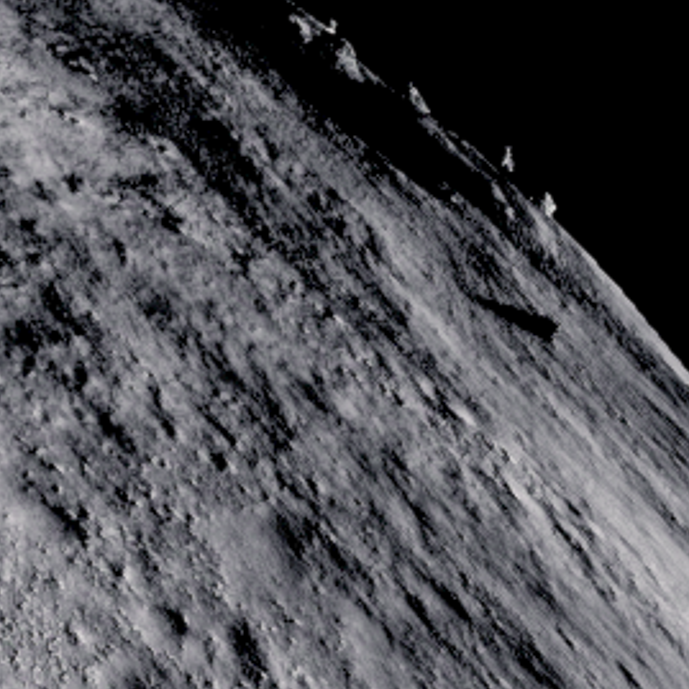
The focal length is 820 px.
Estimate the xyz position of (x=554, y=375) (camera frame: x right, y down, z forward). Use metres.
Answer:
(9.98, 1.46, 37.60)

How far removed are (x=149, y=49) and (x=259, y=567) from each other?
3205 centimetres

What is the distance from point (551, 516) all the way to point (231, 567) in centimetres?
1193

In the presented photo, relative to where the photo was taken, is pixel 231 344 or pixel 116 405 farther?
pixel 231 344

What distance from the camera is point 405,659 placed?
9.25m

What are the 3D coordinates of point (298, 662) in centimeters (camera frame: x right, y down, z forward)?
(-41, 308, 799)

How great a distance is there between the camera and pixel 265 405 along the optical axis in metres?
13.8

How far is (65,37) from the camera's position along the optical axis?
2977cm

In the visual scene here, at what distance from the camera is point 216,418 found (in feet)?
39.4

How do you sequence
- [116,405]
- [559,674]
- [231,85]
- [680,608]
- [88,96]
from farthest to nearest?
[231,85] > [88,96] > [680,608] > [559,674] > [116,405]

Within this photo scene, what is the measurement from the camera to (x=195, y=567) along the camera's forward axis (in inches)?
330

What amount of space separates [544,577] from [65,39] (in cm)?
2477

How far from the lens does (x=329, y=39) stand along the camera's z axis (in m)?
67.4

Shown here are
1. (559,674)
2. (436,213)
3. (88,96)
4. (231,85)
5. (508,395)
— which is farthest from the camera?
(436,213)

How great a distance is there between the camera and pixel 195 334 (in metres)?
14.7

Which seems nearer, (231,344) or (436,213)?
(231,344)

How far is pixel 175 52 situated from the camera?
39382mm

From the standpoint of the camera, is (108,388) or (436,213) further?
(436,213)

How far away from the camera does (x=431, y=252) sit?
4107cm

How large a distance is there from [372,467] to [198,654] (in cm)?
731

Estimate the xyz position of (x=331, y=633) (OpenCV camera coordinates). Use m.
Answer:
(-0.09, 3.10, 8.80)

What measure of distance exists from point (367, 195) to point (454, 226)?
11836 mm

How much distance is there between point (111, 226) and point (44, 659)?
40.0 feet
